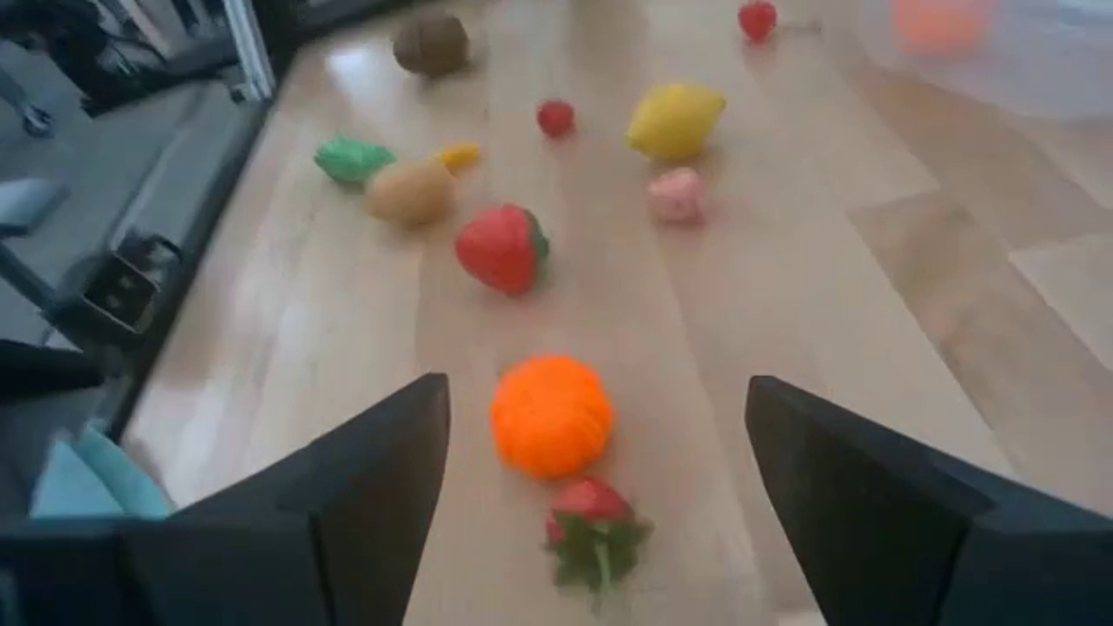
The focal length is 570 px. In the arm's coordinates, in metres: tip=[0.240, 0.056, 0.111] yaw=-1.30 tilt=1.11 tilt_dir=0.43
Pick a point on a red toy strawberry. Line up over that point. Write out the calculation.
Red toy strawberry: pixel (499, 240)
Going straight down, the gripper lands at: (692, 587)
Offset right in the image ≈ -0.067 m
Offset up in the image ≈ 0.158 m
Image right, in the arm's axes = (cos(yaw), sin(yaw)) = (cos(-1.30), sin(-1.30)) = (0.267, -0.964)
Image up, in the arm's axes = (-sin(yaw), cos(yaw)) = (0.964, 0.267)
Move = offset right * image right + offset up * image up = -0.067 * (0.267, -0.964) + 0.158 * (0.964, 0.267) = (0.134, 0.107) m
Goal = tip + move = (0.240, 0.056) + (0.134, 0.107) = (0.374, 0.163) m
Length of the move = sqrt(0.134^2 + 0.107^2) = 0.171 m
Lined up before the move (within 0.02 m)? 0.171 >= 0.02, so no
